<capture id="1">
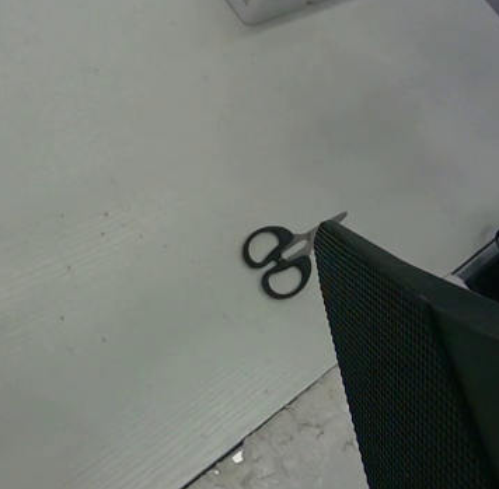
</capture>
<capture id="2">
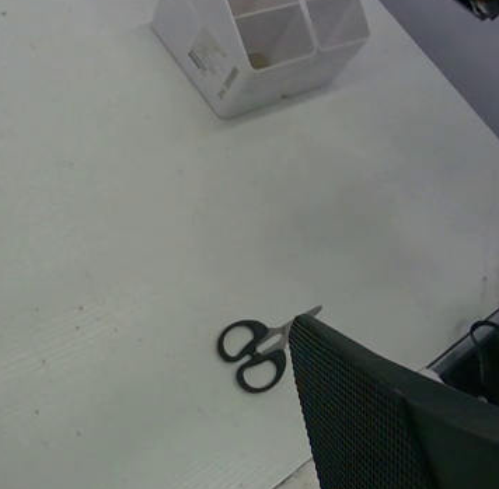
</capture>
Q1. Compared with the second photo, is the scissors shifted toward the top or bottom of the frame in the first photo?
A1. top

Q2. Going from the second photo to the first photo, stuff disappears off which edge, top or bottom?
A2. top

